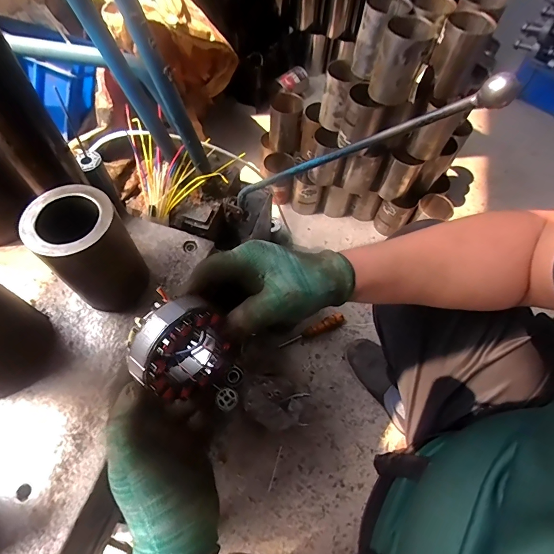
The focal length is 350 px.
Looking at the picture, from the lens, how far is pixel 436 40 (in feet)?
2.339

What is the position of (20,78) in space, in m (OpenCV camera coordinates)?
(-0.244, -0.189, 0.330)

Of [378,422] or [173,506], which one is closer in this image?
[173,506]

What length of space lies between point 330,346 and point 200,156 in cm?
55.3

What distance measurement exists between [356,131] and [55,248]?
2.235 feet

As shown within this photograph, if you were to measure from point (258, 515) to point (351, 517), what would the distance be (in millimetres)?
190

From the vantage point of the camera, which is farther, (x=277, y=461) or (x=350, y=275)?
(x=277, y=461)

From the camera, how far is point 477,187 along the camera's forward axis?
1159mm

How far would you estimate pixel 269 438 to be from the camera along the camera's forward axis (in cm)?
77.9

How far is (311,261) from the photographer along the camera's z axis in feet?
1.087

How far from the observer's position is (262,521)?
704 millimetres

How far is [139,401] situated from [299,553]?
0.630 meters

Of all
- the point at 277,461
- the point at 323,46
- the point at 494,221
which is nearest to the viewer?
the point at 494,221

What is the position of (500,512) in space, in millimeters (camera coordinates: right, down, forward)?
(168, 177, 265)

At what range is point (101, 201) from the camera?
358mm

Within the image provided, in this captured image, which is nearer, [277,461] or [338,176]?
[277,461]

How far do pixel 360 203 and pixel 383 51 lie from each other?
41.2 centimetres

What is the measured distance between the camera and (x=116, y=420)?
0.249 metres

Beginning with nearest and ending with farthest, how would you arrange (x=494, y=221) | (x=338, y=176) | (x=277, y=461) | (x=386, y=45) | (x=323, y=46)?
(x=494, y=221) → (x=386, y=45) → (x=277, y=461) → (x=338, y=176) → (x=323, y=46)

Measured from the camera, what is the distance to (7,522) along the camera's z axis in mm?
334

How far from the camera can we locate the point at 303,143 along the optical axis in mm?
1009

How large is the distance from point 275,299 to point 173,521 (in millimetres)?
172

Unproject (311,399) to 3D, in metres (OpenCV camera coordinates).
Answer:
(0.080, 0.285, 0.819)
